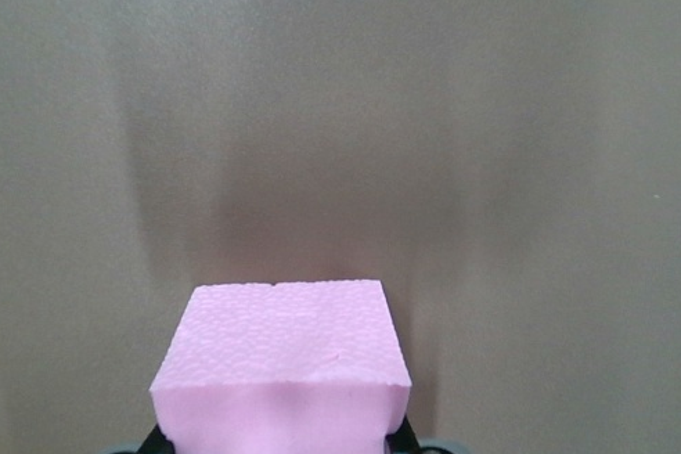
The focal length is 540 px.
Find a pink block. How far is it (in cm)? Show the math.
Position in the image: (281, 385)
Opposite edges: (157, 413), (403, 413)
Apparent size = 403 − 157 = 246 px
Real size ≈ 5.6 cm
Depth = focal length × real size / apparent size = 540 × 5.6 / 246 = 12.3 cm
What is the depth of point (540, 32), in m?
0.160
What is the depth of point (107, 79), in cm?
16.1
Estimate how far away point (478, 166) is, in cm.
16.9
